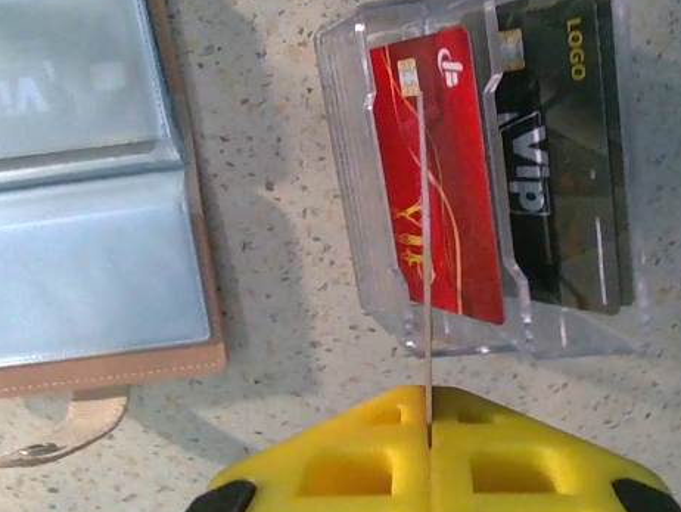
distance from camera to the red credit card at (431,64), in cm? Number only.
16.5
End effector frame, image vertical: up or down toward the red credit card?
up
